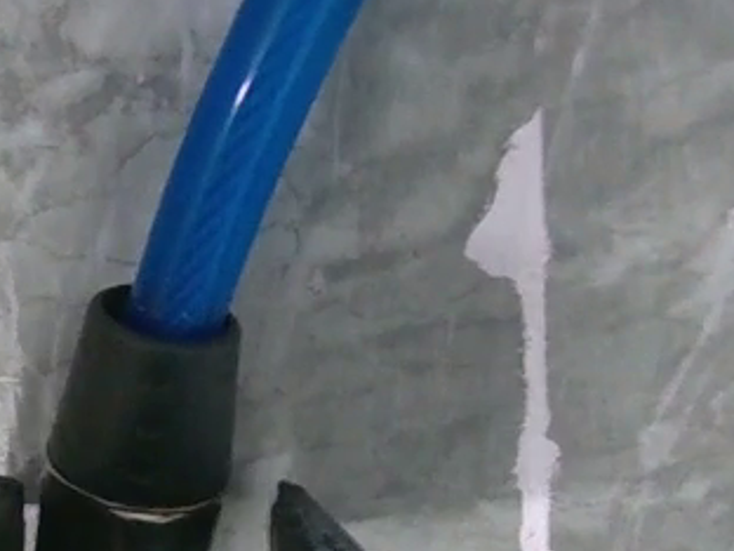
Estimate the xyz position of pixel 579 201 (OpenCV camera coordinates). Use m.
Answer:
(0.026, -0.009, 0.138)

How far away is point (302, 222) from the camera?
135 mm

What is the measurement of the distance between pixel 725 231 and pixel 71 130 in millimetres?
85

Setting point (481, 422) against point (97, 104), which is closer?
point (97, 104)

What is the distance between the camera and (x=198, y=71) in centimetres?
12.7

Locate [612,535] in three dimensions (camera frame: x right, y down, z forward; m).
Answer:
(0.036, 0.039, 0.156)

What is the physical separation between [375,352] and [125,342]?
39 mm

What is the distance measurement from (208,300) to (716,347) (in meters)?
0.072

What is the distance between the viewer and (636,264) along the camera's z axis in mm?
142

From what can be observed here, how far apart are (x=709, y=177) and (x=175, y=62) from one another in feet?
0.225

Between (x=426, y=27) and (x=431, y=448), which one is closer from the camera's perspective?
(x=426, y=27)

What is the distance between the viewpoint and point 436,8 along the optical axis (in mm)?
128

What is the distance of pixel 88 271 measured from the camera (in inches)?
5.31

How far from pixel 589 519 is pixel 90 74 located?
9.5 centimetres

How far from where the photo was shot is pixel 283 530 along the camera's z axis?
11.6cm

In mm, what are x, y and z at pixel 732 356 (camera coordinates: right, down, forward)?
(49, 11, 147)

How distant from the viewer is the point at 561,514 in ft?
0.506

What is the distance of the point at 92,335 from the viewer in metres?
0.118

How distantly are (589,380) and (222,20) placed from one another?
2.74 inches

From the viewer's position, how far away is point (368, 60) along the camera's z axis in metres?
0.129
